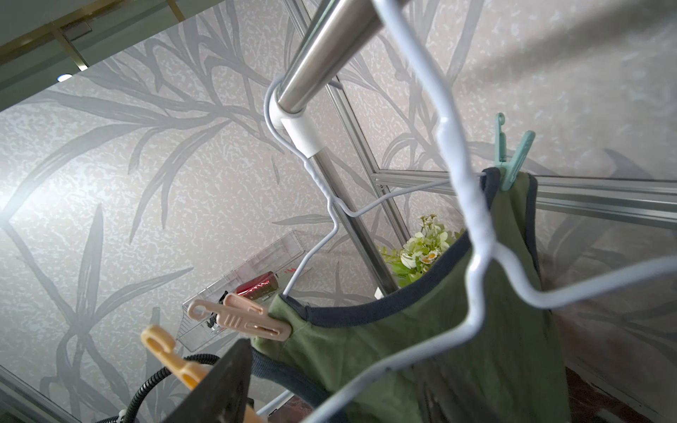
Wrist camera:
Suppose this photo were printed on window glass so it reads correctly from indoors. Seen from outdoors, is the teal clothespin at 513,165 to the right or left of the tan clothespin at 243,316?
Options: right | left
left
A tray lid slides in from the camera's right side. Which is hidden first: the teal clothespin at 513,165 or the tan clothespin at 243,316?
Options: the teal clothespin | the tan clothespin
the teal clothespin
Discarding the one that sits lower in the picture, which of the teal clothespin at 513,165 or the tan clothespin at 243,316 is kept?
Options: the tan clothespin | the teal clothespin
the teal clothespin
